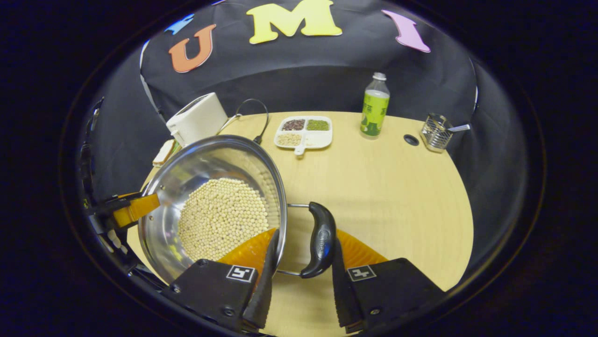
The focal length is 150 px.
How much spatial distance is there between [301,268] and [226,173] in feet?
0.727

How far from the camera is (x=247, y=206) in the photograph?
203 millimetres

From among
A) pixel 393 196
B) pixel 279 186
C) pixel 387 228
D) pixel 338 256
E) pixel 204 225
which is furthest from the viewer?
pixel 393 196

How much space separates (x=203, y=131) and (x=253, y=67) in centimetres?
35.5

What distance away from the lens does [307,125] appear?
0.429m

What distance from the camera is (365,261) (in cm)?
7.7

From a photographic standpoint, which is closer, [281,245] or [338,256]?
[338,256]

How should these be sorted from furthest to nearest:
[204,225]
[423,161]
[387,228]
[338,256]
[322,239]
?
[423,161] > [387,228] > [204,225] > [322,239] > [338,256]

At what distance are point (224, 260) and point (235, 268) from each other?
2.0cm

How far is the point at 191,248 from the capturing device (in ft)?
0.529

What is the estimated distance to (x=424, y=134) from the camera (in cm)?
34.0

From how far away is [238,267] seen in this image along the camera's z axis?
0.219 feet

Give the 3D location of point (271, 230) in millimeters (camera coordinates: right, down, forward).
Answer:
(-29, 66, 137)

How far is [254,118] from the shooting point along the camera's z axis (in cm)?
52.2

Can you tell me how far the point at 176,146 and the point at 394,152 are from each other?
74.5 centimetres

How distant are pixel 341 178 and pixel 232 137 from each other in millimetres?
235

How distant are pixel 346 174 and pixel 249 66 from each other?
0.591m

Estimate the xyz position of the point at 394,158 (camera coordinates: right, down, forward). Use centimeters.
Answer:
(24.4, -4.1, 33.0)

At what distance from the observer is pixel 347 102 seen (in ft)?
1.803

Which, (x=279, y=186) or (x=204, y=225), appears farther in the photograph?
(x=204, y=225)

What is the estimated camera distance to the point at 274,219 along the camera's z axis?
17.2 cm

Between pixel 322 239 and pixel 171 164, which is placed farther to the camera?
pixel 171 164

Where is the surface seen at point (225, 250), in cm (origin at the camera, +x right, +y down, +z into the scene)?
(-10.3, 12.2, 16.1)
